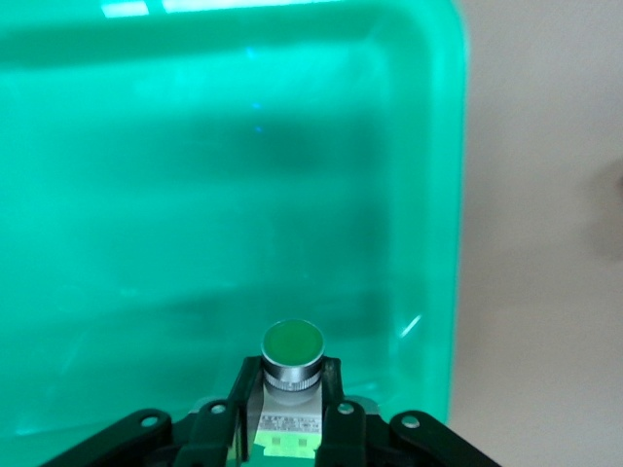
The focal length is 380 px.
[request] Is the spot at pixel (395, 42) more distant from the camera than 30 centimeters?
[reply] no
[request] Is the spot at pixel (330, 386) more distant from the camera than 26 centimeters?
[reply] no
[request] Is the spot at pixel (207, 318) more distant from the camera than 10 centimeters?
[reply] yes
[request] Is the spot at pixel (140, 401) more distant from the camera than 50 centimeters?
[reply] no
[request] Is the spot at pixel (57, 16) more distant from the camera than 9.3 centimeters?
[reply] yes
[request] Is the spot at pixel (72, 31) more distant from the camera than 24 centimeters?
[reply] no
